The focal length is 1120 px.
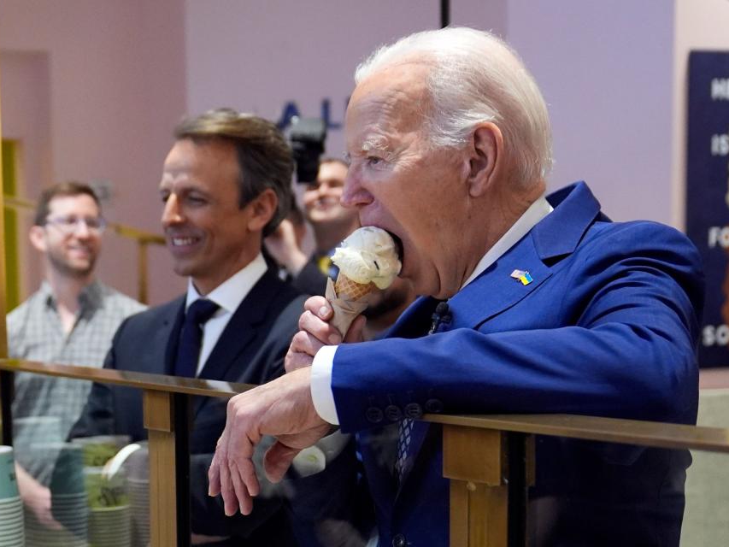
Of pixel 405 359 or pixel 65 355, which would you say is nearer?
pixel 405 359

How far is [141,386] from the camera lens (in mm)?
1632

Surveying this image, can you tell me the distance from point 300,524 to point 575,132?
9.08 ft

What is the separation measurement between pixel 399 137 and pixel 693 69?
253 cm

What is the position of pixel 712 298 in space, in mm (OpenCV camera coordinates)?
(1206, 87, 3885)

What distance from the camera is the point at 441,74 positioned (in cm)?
152

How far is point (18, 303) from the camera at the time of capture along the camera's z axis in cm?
663

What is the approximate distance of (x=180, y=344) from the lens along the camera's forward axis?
8.07 ft

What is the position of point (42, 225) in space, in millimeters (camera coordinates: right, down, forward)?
(-1186, -178, 4148)

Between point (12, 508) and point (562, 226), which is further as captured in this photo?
point (12, 508)

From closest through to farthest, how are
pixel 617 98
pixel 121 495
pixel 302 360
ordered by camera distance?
pixel 302 360, pixel 121 495, pixel 617 98

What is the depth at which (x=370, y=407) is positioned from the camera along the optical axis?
1.20 meters

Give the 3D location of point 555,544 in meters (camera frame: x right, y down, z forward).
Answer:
(0.19, 0.27, 1.12)

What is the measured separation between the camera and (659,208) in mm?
3836

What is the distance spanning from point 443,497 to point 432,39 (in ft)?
2.12

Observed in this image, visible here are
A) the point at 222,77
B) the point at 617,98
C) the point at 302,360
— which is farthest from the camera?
the point at 222,77

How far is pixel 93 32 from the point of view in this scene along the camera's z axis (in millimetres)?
6562

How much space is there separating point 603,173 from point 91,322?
1897 mm

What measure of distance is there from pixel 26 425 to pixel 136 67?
4940mm

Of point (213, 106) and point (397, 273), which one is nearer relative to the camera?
point (397, 273)

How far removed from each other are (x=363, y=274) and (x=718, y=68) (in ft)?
8.81

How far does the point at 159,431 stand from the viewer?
5.31 feet

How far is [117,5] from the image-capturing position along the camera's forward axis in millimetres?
6647
